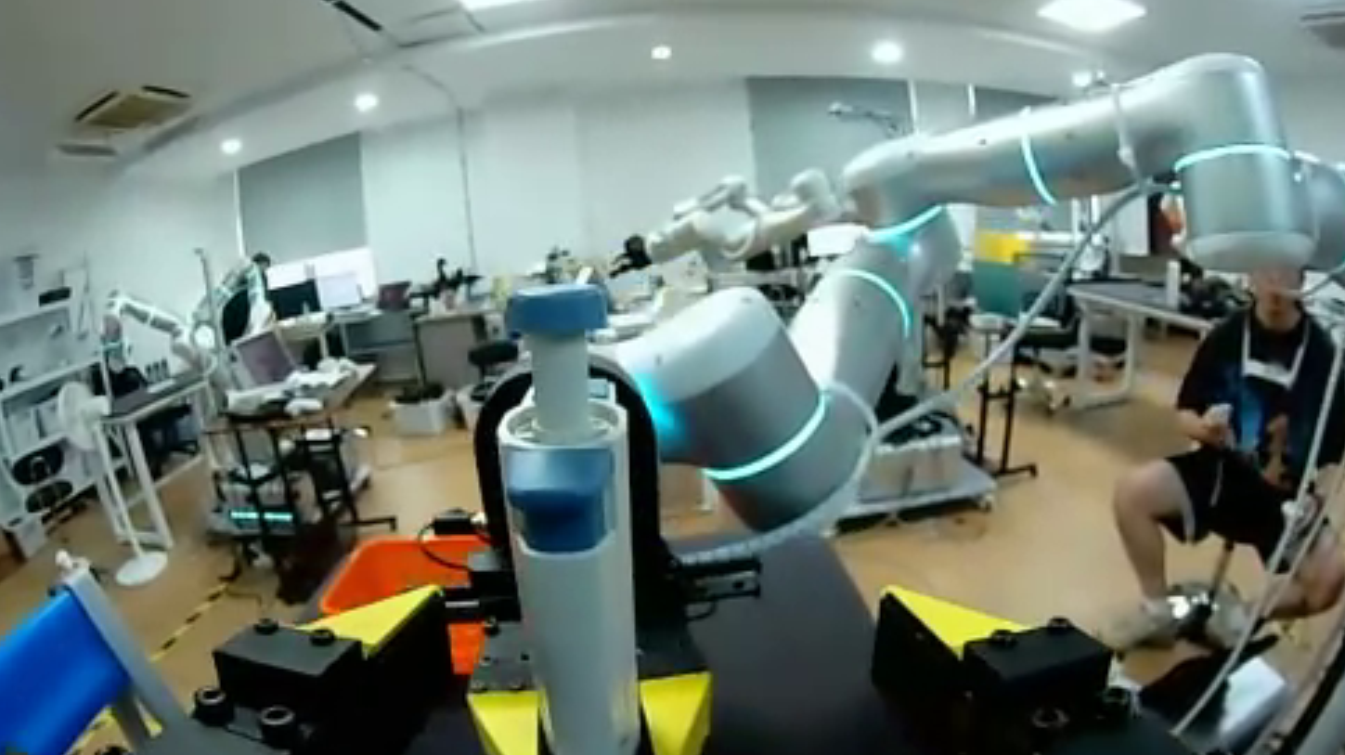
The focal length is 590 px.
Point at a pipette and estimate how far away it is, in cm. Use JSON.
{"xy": [572, 600], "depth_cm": 10.8}
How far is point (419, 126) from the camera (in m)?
4.834
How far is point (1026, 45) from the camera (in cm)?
334.8
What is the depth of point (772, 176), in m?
5.112
